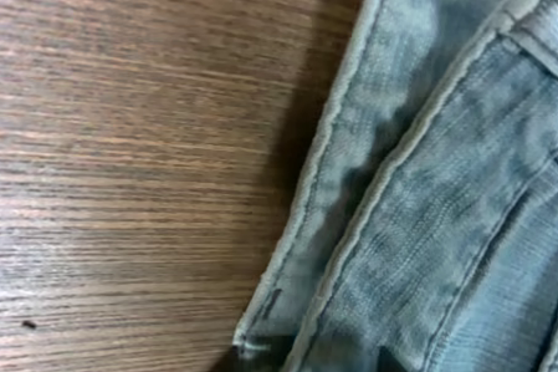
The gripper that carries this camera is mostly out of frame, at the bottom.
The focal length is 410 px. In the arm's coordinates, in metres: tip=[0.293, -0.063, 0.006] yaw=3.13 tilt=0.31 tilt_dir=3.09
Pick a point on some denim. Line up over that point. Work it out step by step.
Denim: pixel (492, 250)
Where the gripper would land: (299, 341)
Error right in the picture ≈ 0.059 m
Error up in the picture ≈ 0.014 m
Picture right, in the arm's axes = (cos(yaw), sin(yaw)) = (cos(3.13), sin(3.13)) = (-1.000, 0.012)
Picture up, in the arm's axes = (-sin(yaw), cos(yaw)) = (-0.012, -1.000)
Move = error right · picture right + error up · picture up = 0.059 · (-1.000, 0.012) + 0.014 · (-0.012, -1.000) = (-0.059, -0.013) m
New position = tip + move = (0.293, -0.063) + (-0.059, -0.013) = (0.234, -0.076) m
Distance to move = √((-0.059)² + (-0.013)²) = 0.060 m
Lined up before the move (within 0.02 m)? 0.060 ≥ 0.02, so no
